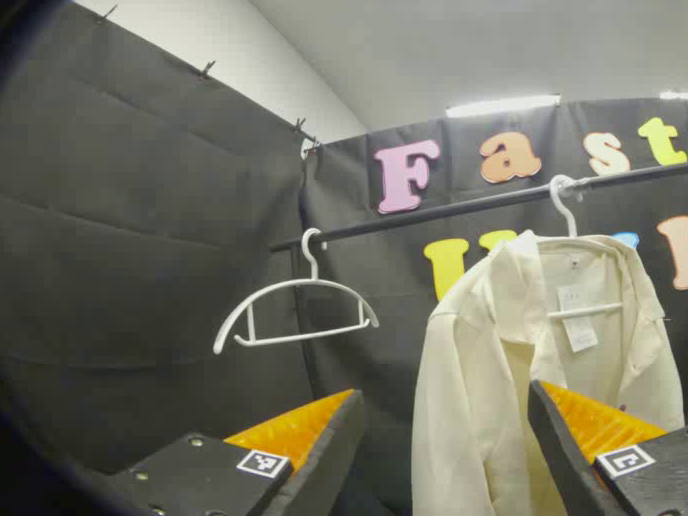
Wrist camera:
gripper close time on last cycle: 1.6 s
<question>Which one is closer up, pixel x=627, y=385 or pixel x=646, y=200?</question>
<answer>pixel x=627, y=385</answer>
<question>Which sits in front relative to the camera, pixel x=265, y=205 or the rail @ x=654, y=170?</question>
<answer>rail @ x=654, y=170</answer>
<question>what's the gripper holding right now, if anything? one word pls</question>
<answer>Nothing</answer>
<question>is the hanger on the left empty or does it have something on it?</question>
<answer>The left hanger is empty.</answer>
<question>Between the cream shirt @ x=504, y=388 and pixel x=281, y=334, what's the distance, in mm? A rough figure will do.</question>
<answer>959</answer>
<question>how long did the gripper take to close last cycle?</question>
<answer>1.6 s</answer>
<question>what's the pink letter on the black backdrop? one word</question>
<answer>F</answer>
